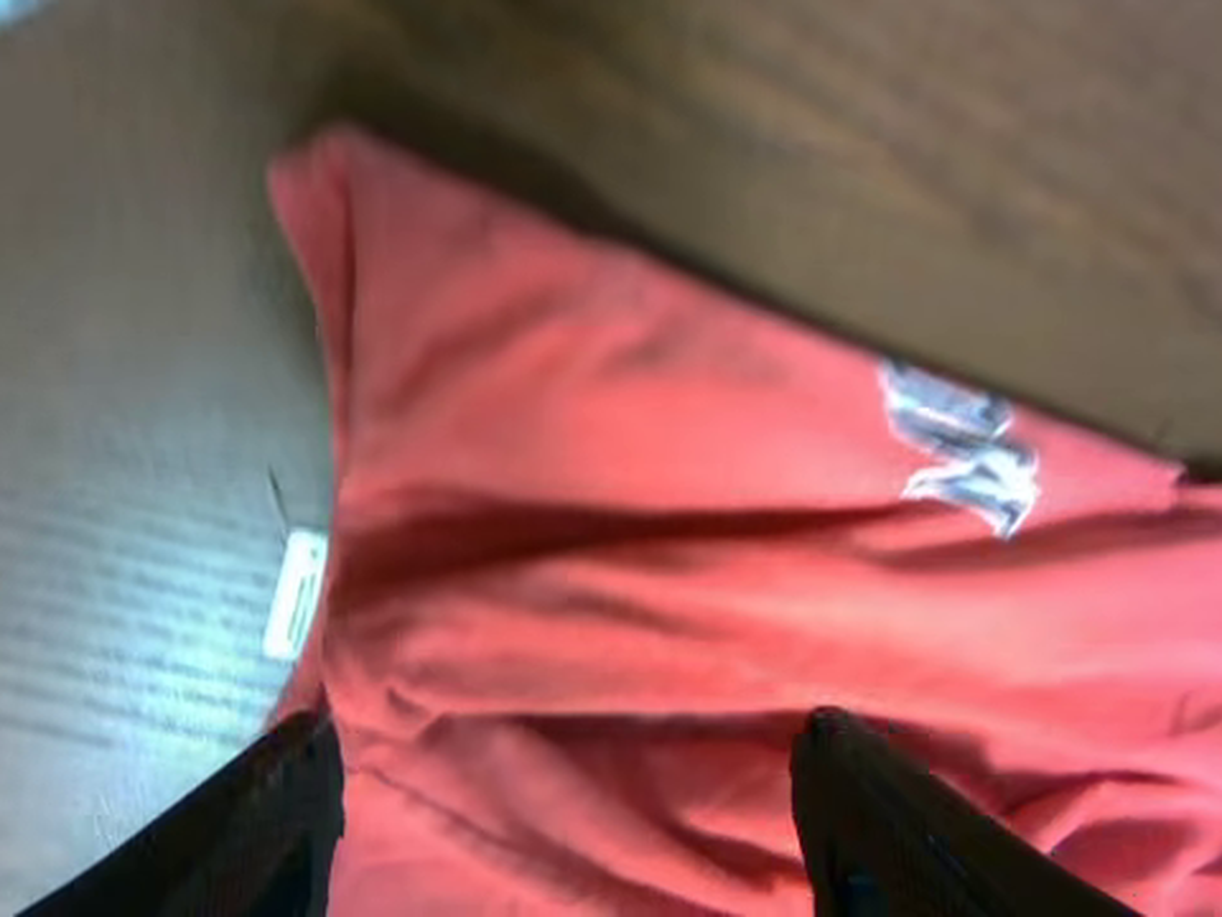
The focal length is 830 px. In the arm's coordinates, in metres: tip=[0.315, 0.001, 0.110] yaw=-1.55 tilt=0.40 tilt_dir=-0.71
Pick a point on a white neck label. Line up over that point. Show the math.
White neck label: at (299, 592)
Where the gripper would land: (437, 522)
Offset right in the picture ≈ -0.034 m
Offset up in the picture ≈ -0.017 m
Picture right, in the arm's axes = (cos(yaw), sin(yaw)) = (cos(-1.55), sin(-1.55)) = (0.021, -1.000)
Picture up, in the arm's axes = (-sin(yaw), cos(yaw)) = (1.000, 0.021)
Move = offset right × picture right + offset up × picture up = -0.034 × (0.021, -1.000) + (-0.017) × (1.000, 0.021) = (-0.018, 0.034) m
New position = tip + move = (0.315, 0.001) + (-0.018, 0.034) = (0.297, 0.035) m
Length of the move = √((-0.018)² + 0.034²) = 0.038 m
Lined up before the move (within 0.02 m)? 0.038 ≥ 0.02, so no
